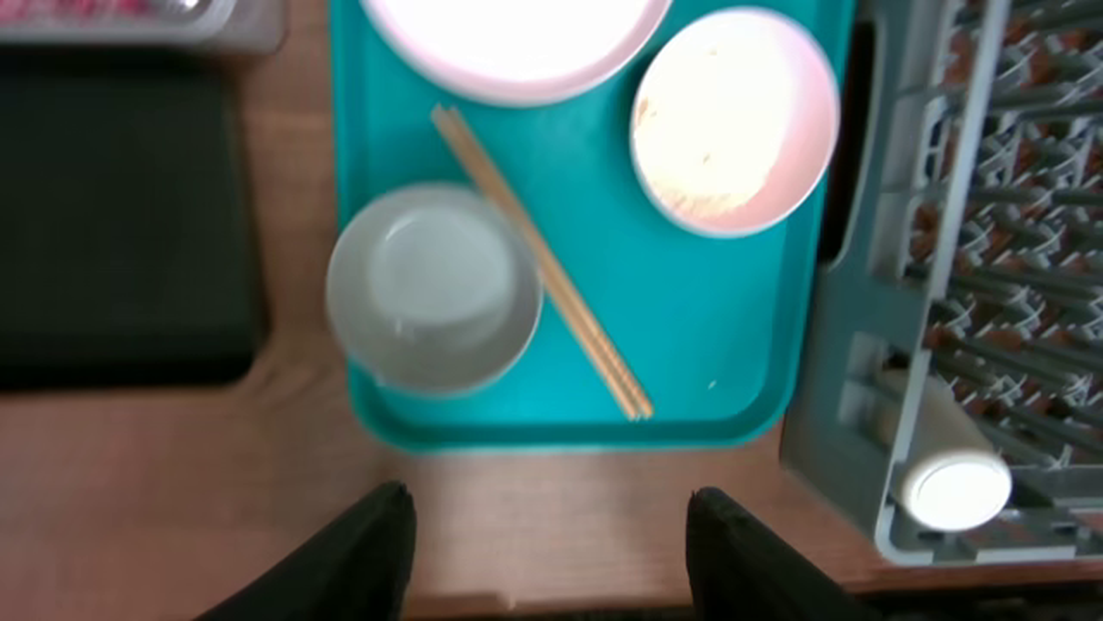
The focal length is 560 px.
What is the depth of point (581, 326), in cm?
37.2
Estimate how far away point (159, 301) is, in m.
0.341
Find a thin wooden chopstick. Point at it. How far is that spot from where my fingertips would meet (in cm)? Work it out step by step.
Where the fingertips would meet: pixel (547, 510), depth ≈ 9.5 cm
Thin wooden chopstick: pixel (633, 402), depth ≈ 39.1 cm
Ahead = object depth - fingertip depth = 39.1 - 9.5 = 29.6 cm
Right of the fingertips ≈ 5.7 cm
Down from the fingertips ≈ 2.9 cm
Straight-line distance = √(ahead² + right² + down²) = √(29.6² + 5.7² + 2.9²) = 30.3 cm
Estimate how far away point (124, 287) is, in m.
0.337
